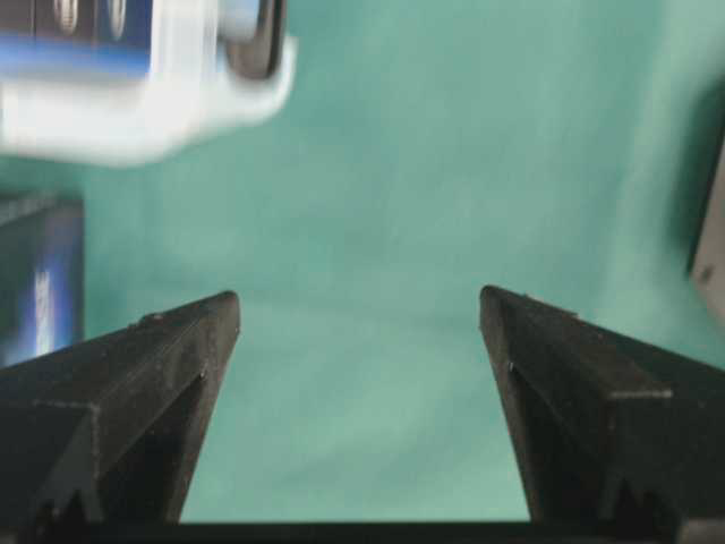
**Question:** If you stretched a string from the point at (646, 64) straight to the point at (255, 128), how long would it be? (Unit: centimetres)
**Answer:** 18.6 centimetres

**Question:** If you stretched a string from the point at (154, 155) straight to the point at (86, 25), how long would it be? (Unit: centimetres)
**Answer:** 13.1 centimetres

**Question:** If you stretched a string from the point at (697, 45) straight to the point at (216, 142), how long would it be? (Unit: centimetres)
**Answer:** 22.9 centimetres

**Question:** Along the viewing direction, how far away is the point at (154, 155)? (Unit: centimetres)
**Answer:** 37.1 centimetres

**Question:** For this image, is the point at (216, 142) less than 80 centimetres away from the camera? Return a boolean.
**Answer:** True

